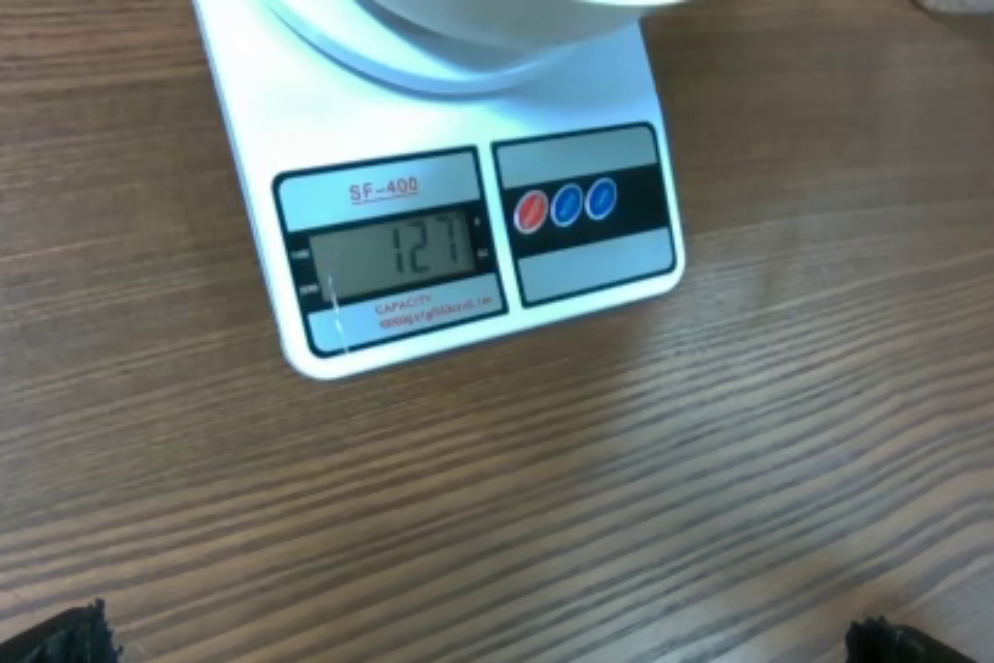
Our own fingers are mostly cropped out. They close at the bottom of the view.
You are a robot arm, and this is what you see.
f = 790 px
The scale display located at 378,257 — how far ahead of the fingertips along the approach axis?

Approximately 6 inches.

The scale display located at 378,257 — left of the gripper or not?

Yes.

